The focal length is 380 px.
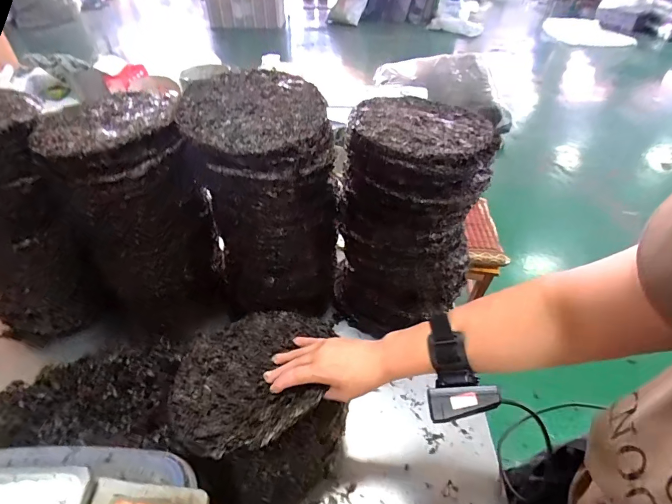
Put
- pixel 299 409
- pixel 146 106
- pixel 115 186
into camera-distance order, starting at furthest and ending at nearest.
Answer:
1. pixel 146 106
2. pixel 115 186
3. pixel 299 409

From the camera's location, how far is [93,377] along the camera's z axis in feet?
1.904

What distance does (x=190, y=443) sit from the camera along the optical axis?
387 millimetres

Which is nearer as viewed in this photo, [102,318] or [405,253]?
[405,253]

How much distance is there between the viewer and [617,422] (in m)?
0.267

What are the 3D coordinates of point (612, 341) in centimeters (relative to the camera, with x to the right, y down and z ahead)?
(22.7, 7.3, 31.1)

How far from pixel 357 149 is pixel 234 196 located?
18.2cm

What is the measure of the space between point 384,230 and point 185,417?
354mm

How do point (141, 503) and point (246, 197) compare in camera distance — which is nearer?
point (141, 503)

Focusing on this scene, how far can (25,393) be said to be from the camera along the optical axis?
21.85 inches

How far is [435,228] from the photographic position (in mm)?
564

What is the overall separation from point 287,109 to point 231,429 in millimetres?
400

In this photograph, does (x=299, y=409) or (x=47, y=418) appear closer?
(x=299, y=409)

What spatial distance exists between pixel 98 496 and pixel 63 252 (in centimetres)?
45.3

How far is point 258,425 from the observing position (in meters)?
0.382

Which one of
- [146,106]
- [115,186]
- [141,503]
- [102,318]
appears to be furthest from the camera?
[102,318]

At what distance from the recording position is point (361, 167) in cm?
54.1

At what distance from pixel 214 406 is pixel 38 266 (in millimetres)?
429

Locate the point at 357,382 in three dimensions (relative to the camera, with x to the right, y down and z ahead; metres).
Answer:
(0.023, 0.137, 0.396)

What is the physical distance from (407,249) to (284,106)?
275 mm

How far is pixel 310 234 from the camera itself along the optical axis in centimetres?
60.7

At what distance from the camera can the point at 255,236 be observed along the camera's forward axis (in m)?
0.580

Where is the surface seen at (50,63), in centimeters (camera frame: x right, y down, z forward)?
(-111.8, -74.0, 148.5)
